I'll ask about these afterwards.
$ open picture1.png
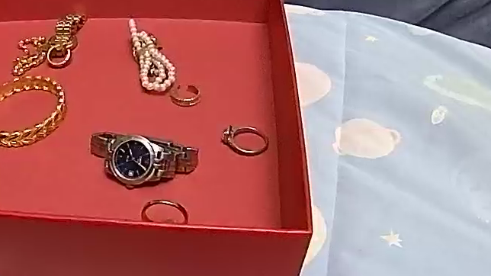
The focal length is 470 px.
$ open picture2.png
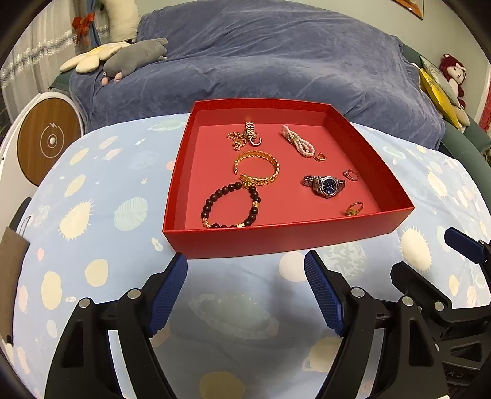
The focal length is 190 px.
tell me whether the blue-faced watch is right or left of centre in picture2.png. right
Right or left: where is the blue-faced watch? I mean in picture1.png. left
